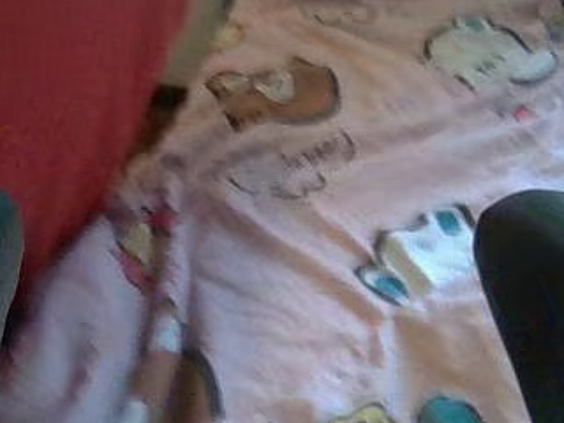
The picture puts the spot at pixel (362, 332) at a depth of 54.9 centimetres.
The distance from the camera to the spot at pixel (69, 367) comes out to 44.6 centimetres.
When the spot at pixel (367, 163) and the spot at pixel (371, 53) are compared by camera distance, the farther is the spot at pixel (371, 53).
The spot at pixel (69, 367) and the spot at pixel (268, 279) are 21.0 centimetres apart.
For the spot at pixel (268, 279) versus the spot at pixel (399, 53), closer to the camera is the spot at pixel (268, 279).
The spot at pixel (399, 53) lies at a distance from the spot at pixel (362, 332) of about 54.8 centimetres.
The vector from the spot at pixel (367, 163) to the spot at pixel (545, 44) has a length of 43.4 centimetres.
